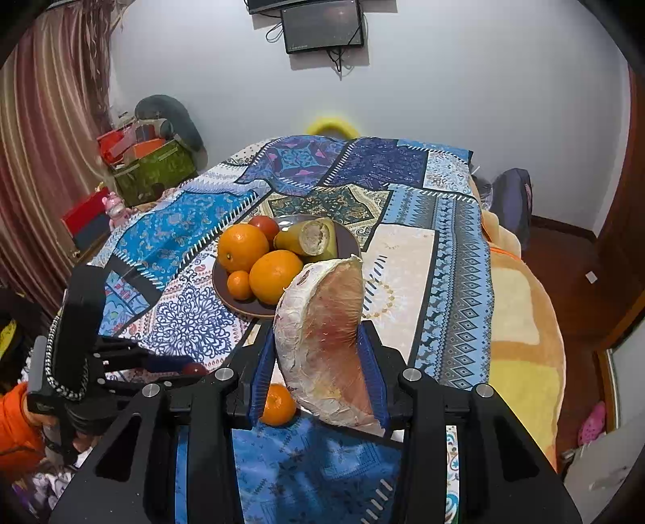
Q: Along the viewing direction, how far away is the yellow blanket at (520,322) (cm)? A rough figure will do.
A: 22
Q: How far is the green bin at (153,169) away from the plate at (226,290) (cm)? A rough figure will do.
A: 142
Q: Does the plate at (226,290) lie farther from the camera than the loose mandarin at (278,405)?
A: yep
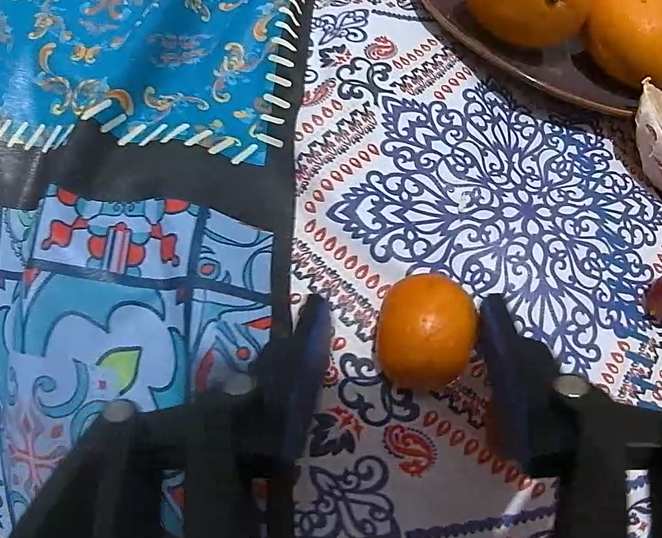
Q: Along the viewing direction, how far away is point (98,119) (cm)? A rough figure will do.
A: 14
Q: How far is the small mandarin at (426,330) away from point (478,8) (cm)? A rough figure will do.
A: 15
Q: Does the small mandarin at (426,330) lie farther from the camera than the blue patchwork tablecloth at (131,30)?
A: nope
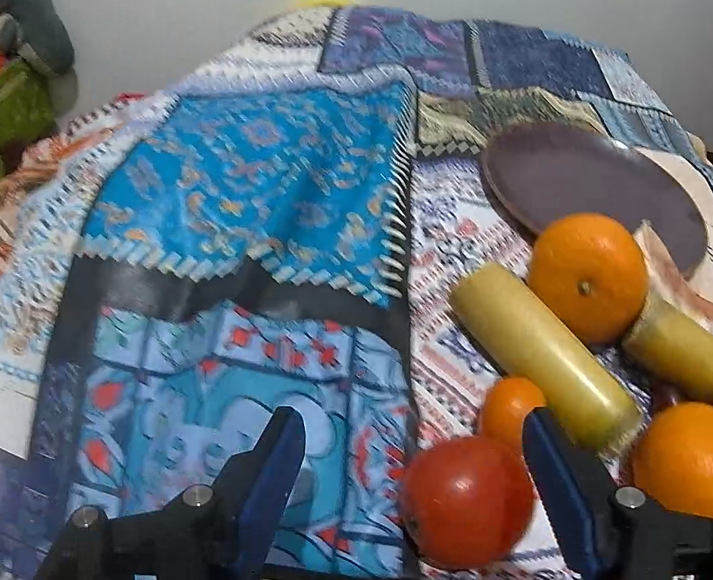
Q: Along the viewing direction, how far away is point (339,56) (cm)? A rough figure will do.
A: 43
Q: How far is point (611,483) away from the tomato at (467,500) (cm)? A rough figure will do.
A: 6
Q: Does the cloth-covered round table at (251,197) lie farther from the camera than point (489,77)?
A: nope
